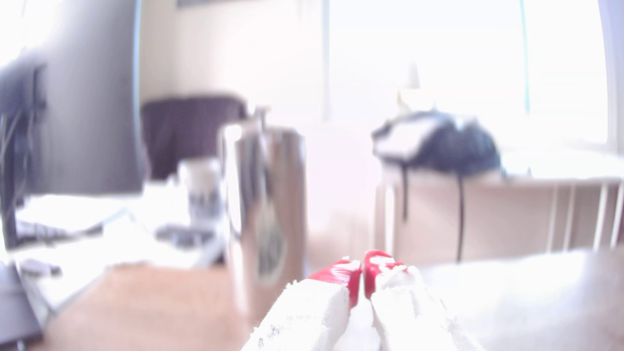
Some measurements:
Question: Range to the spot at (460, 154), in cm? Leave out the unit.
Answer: 107

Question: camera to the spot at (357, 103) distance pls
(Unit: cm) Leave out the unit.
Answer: 190

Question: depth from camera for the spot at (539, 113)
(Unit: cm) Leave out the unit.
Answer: 192

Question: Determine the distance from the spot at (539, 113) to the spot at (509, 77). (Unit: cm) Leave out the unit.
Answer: 28

